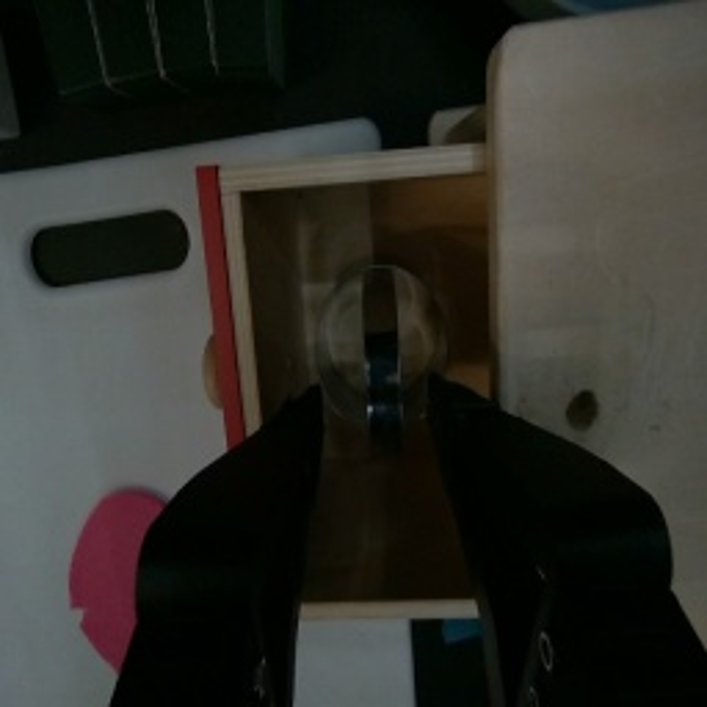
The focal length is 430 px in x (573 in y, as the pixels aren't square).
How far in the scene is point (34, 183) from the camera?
0.664 ft

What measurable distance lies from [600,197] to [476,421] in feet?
0.17

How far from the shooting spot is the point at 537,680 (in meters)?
0.08

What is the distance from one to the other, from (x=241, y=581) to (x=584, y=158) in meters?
0.10

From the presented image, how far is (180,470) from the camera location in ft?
0.76

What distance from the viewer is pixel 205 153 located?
199 mm

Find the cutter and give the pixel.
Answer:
[374, 354]

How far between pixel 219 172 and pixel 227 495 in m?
0.07

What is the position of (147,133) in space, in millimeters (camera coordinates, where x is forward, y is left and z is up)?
(200, 96, 77)

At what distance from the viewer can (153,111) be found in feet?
0.65

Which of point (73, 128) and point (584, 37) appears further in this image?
point (73, 128)

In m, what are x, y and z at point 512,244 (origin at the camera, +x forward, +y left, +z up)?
(0.109, -0.040, 0.021)

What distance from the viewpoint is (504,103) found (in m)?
0.10

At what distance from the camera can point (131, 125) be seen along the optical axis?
19.9 centimetres

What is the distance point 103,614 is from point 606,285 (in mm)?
285

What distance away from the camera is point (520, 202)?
0.352 feet

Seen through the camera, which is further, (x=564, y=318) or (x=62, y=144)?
(x=62, y=144)
